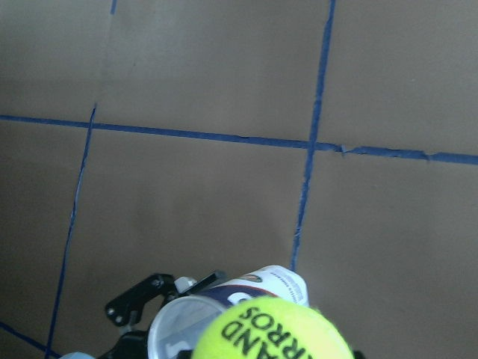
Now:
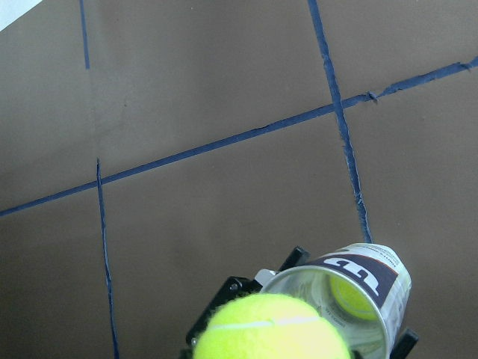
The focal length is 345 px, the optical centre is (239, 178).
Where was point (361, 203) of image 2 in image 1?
[298, 236]
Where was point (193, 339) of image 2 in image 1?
[110, 310]
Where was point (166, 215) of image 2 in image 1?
[138, 178]
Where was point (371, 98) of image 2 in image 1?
[340, 151]
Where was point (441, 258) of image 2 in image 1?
[341, 305]
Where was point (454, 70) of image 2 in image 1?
[416, 156]
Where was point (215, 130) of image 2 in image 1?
[204, 122]
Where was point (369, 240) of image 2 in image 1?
[292, 268]
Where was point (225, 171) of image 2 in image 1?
[199, 162]
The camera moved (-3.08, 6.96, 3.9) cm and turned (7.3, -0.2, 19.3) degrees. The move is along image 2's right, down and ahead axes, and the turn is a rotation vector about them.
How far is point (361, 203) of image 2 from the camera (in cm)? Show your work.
Match in image 1: (298, 236)
Lens distortion: small
With the camera's turn undone = (298, 236) rotated by (-7.3, 0.2, -19.3) degrees = (325, 258)
Shift in y = 258 - 203 = 55 px
Pixels from centre = 258 - 178 = 80 px
Depth = (focal length · move down - pixels from centre · move ahead) / shift = (345 · 6.96 - 80 · 3.9) / 55 = (2401.2 - 312) / 55 = 2089.2 / 55 = 38.0 cm
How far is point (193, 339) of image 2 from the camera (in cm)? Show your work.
Match in image 1: (110, 310)
Lens distortion: small
With the camera's turn undone = (110, 310) rotated by (-7.3, 0.2, -19.3) degrees = (165, 401)
Shift in y = 401 - 339 = 62 px
Pixels from centre = 401 - 178 = 223 px
Depth = (focal length · move down - pixels from centre · move ahead) / shift = (345 · 6.96 - 223 · 3.9) / 62 = (2401.2 - 869.7) / 62 = 1531.5 / 62 = 24.7 cm
